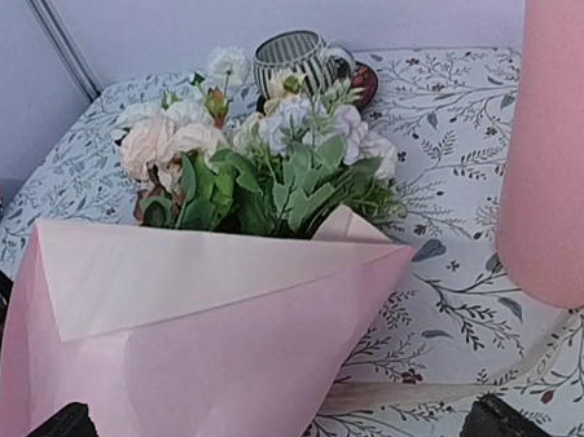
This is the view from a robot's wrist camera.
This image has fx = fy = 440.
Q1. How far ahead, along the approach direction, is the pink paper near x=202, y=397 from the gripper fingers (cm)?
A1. 6.6

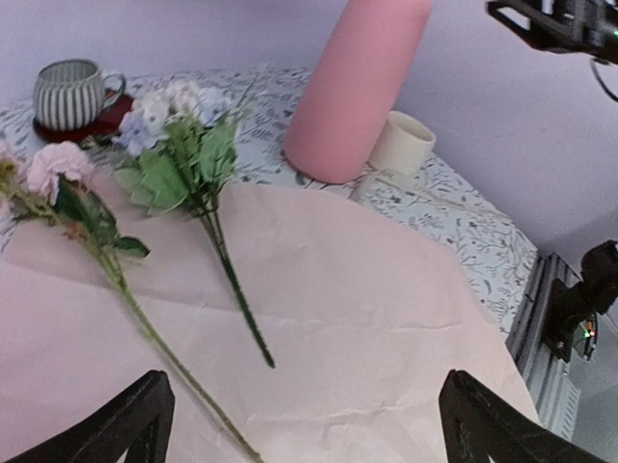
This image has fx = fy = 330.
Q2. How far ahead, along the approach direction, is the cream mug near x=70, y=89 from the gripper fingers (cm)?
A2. 27.1

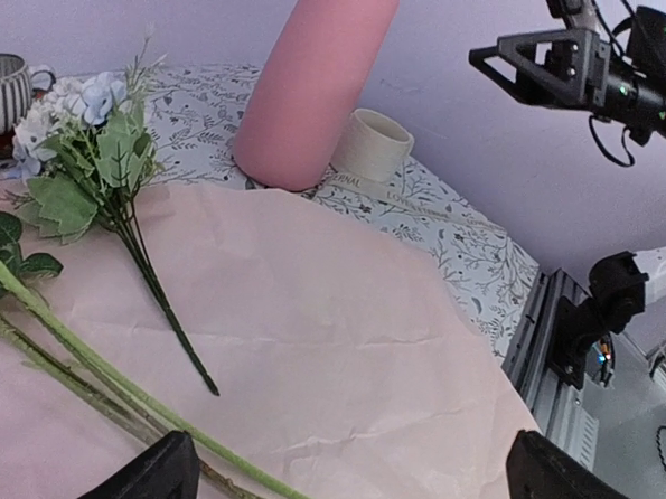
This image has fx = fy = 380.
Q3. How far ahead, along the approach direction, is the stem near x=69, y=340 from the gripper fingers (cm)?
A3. 9.3

